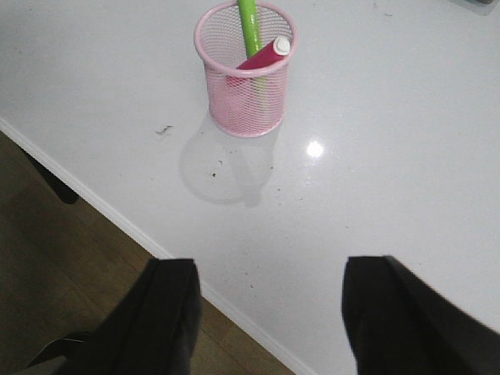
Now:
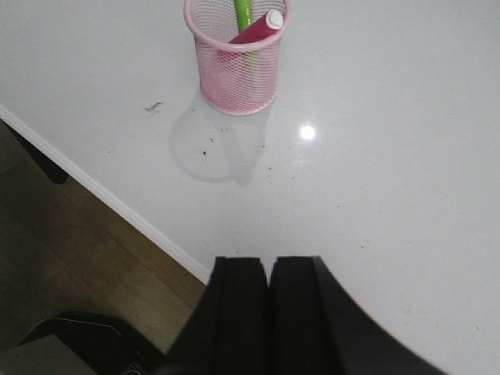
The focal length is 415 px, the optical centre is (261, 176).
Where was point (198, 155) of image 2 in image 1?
[208, 177]
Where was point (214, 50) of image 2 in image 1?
[223, 75]
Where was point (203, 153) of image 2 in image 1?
[213, 175]
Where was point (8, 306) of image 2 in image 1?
[18, 326]
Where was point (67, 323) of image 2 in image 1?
[76, 344]
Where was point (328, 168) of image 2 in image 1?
[337, 189]
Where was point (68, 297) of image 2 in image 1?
[77, 317]
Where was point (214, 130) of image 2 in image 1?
[223, 152]
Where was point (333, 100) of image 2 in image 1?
[340, 122]
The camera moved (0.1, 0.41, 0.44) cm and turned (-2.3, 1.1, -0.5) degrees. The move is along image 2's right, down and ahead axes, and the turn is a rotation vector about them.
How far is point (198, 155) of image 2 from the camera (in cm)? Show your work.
Match in image 1: (208, 177)
Lens distortion: small
With the camera's turn undone = (208, 177) rotated by (2.3, -1.1, 0.5) degrees = (200, 160)
Disparity in y = 160 - 155 = 5 px, too small to triangulate
Depth by eye: about 39.9 cm
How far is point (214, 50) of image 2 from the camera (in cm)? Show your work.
Match in image 1: (223, 75)
Lens distortion: small
With the camera's turn undone = (223, 75) rotated by (2.3, -1.1, 0.5) degrees = (215, 57)
Disparity in y = 57 - 50 = 7 px, too small to triangulate
Depth by eye: about 34.2 cm
